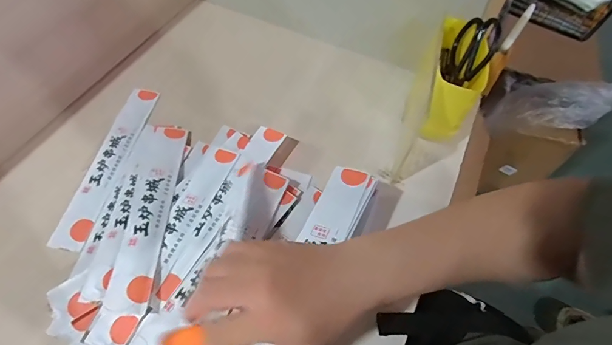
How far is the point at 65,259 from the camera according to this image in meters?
0.474

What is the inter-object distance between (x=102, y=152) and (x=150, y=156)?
8.1cm

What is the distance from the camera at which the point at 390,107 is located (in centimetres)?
72.4

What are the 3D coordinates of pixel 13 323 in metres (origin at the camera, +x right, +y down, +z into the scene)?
(-0.331, 0.170, 0.427)

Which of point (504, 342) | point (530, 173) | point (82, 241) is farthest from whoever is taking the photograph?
point (530, 173)

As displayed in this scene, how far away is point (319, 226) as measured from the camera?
0.411 m

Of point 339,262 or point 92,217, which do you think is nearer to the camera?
point 339,262

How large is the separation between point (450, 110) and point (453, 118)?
0.016 meters

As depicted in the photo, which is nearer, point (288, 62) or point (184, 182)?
point (184, 182)

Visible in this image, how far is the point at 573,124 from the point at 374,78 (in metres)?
0.470

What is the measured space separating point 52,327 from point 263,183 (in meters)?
0.286

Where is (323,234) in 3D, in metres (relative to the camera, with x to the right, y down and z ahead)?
(0.019, 0.066, 0.405)

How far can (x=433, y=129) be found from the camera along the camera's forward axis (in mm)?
539

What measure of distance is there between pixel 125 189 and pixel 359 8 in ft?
1.612

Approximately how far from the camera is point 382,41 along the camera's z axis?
701 millimetres

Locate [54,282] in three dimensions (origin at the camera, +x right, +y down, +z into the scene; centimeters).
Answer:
(-30.5, 13.3, 46.0)

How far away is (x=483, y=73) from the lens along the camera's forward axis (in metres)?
0.500

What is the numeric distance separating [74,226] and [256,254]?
333mm

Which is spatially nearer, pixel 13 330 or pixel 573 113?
pixel 13 330

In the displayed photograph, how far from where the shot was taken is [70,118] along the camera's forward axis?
61.9cm

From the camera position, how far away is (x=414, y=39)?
0.665 metres

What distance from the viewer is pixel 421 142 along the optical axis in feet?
1.836

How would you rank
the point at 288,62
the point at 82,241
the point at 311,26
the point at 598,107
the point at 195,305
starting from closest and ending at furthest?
the point at 195,305, the point at 82,241, the point at 288,62, the point at 311,26, the point at 598,107
